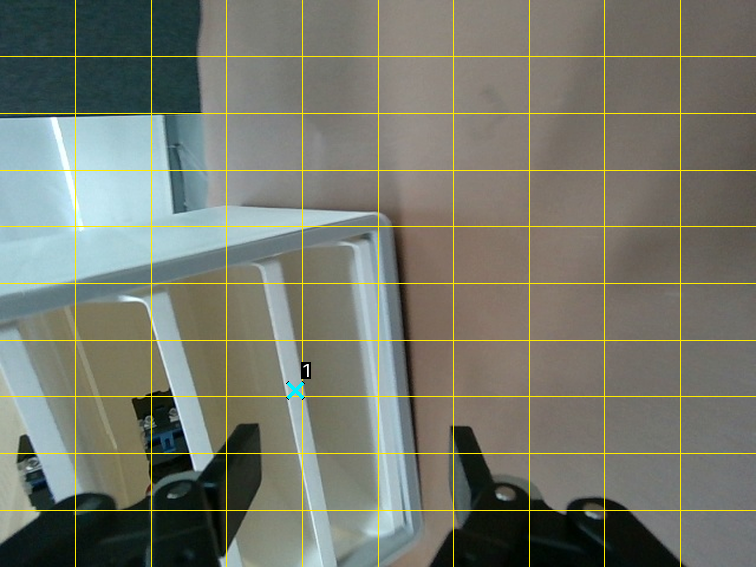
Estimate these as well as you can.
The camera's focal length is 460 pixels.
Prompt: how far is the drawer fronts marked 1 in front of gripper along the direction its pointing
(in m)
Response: 0.14 metres

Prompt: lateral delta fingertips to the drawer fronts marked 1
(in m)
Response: 0.05 metres to the left

